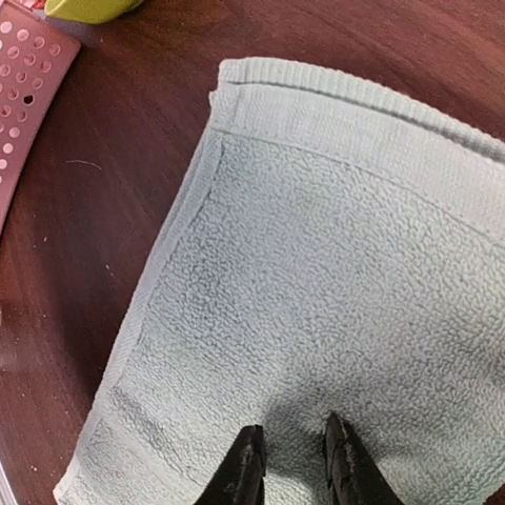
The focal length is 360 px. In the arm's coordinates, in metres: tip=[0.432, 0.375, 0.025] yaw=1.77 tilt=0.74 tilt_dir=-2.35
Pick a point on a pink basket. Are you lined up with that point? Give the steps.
Pink basket: pixel (18, 62)
Where the gripper would land if lowered straight down: (299, 440)
Gap right in the picture ≈ -0.211 m
Gap up in the picture ≈ 0.216 m
Picture right, in the arm's axes = (cos(yaw), sin(yaw)) = (cos(1.77), sin(1.77)) = (-0.198, 0.980)
Picture up, in the arm's axes = (-sin(yaw), cos(yaw)) = (-0.980, -0.198)
Move = gap right · picture right + gap up · picture up = -0.211 · (-0.198, 0.980) + 0.216 · (-0.980, -0.198) = (-0.170, -0.250) m
Target = tip + move = (0.432, 0.375) + (-0.170, -0.250) = (0.262, 0.125) m
Length of the move = √((-0.170)² + (-0.250)²) = 0.302 m
Lined up (within 0.02 m)? 0.302 ≥ 0.02, so no
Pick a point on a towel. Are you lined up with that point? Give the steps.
Towel: pixel (364, 260)
Where the gripper would land if lowered straight down: (299, 440)
Gap right in the picture ≈ 0.020 m
Gap up in the picture ≈ 0.051 m
Picture right, in the arm's axes = (cos(yaw), sin(yaw)) = (cos(1.77), sin(1.77)) = (-0.198, 0.980)
Picture up, in the arm's axes = (-sin(yaw), cos(yaw)) = (-0.980, -0.198)
Move = gap right · picture right + gap up · picture up = 0.020 · (-0.198, 0.980) + 0.051 · (-0.980, -0.198) = (-0.054, 0.010) m
Target = tip + move = (0.432, 0.375) + (-0.054, 0.010) = (0.378, 0.385) m
Length of the move = √((-0.054)² + 0.010²) = 0.055 m
Lined up (within 0.02 m)? 0.055 ≥ 0.02, so no
